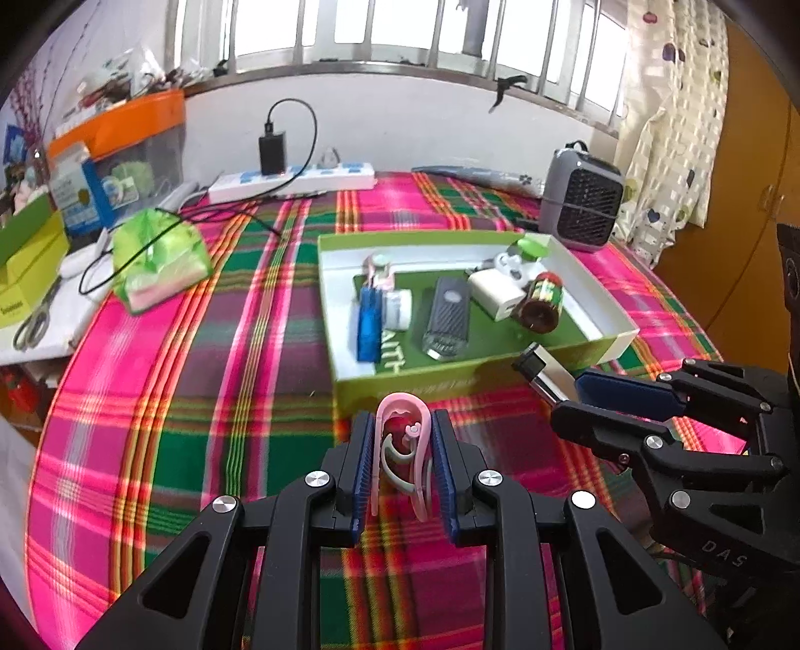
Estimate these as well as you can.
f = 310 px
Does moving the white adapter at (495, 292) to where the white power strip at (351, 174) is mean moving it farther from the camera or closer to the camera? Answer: farther
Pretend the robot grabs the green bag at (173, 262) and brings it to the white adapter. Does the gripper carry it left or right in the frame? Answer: right
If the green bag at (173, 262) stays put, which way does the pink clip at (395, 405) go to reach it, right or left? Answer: left
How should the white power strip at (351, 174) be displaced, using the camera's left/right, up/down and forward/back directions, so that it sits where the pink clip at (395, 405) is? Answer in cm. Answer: 6.7 to the right / 26.4 down / 27.6 back
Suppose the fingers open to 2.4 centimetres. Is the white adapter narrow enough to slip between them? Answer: Nope
